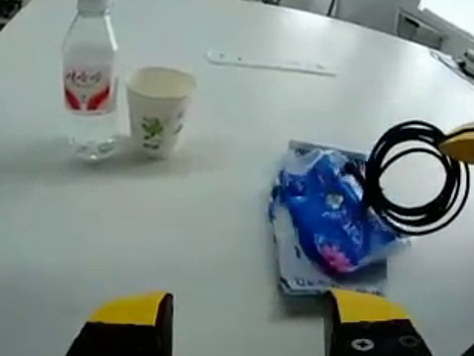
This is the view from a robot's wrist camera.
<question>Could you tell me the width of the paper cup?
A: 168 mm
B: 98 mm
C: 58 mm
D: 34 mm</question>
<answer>C</answer>
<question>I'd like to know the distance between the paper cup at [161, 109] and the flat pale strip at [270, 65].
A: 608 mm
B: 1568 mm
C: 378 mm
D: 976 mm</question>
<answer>C</answer>
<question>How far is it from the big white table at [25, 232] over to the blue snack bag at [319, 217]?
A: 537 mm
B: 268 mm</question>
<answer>B</answer>
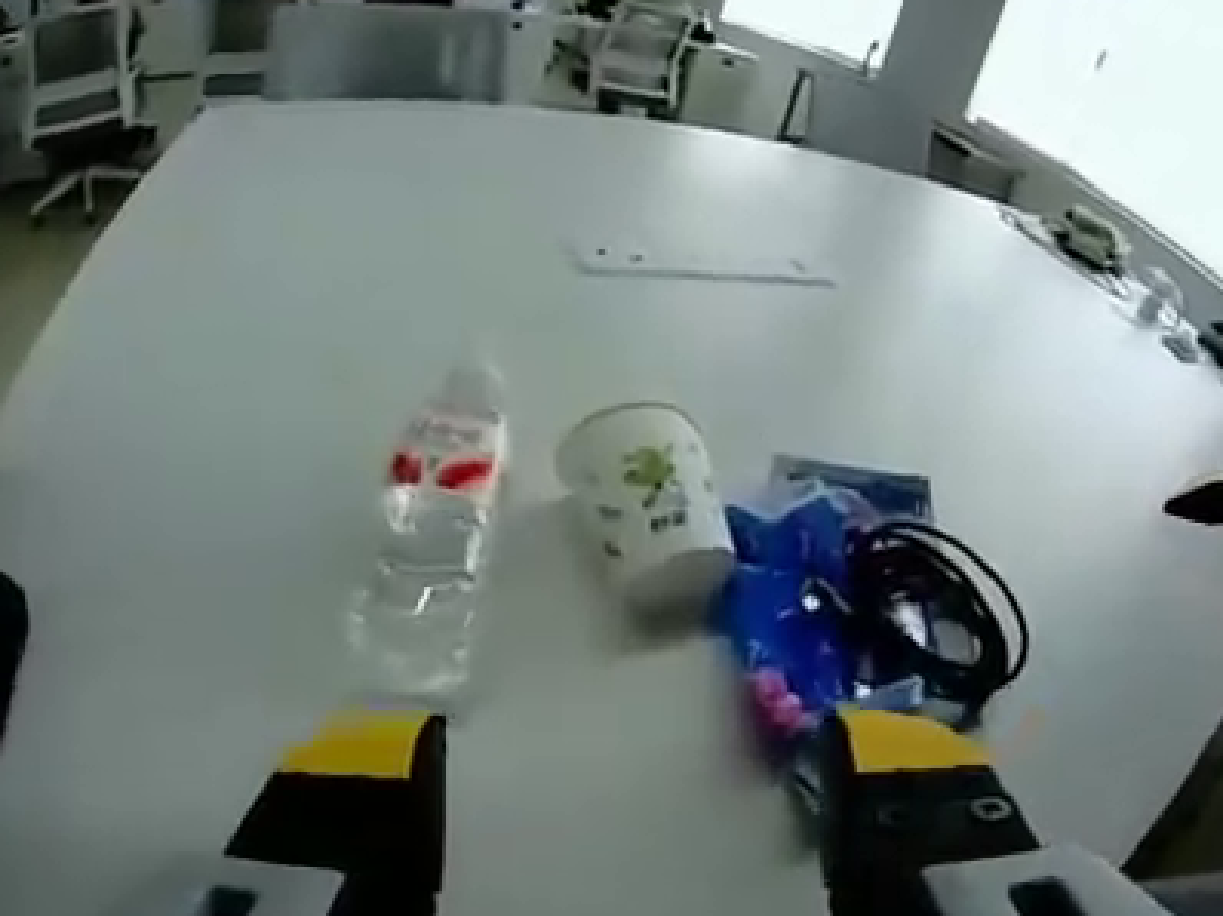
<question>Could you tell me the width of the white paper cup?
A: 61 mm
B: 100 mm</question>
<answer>A</answer>
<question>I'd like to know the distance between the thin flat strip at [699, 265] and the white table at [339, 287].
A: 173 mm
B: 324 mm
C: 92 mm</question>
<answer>B</answer>
